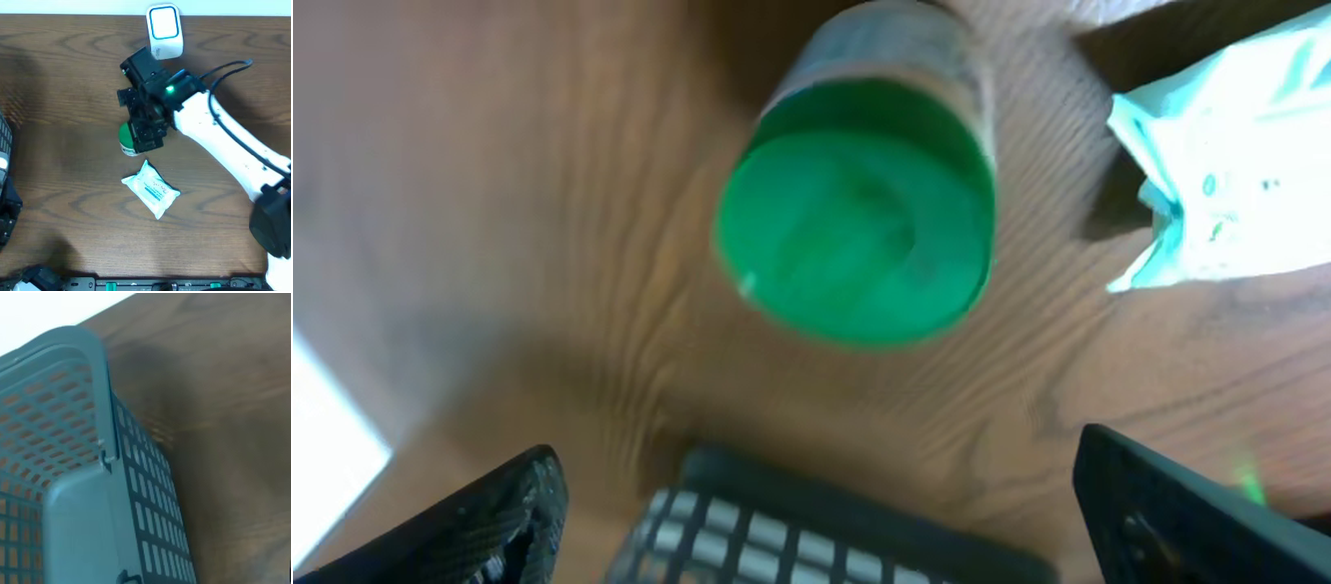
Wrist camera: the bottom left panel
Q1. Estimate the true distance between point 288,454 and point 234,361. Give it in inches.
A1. 6.9 inches.

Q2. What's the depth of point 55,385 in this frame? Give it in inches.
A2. 17.0 inches.

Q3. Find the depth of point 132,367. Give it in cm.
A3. 68.6 centimetres.

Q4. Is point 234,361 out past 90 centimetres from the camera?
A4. No.

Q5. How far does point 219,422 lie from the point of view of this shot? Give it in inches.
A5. 22.5 inches.

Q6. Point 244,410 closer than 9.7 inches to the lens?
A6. No.

